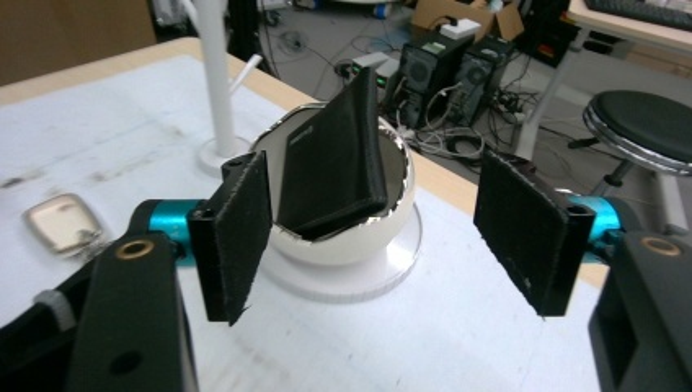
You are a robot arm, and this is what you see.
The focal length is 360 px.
the upright post at pixel (212,67) distance from lens: 31 cm
camera range to the white bowl at pixel (348,245): 25 cm
depth reading for the black wallet at pixel (333,159): 24 cm
point (560,48) camera range: 238 cm
point (258,108)/point (376,89) farther from lens: point (258,108)
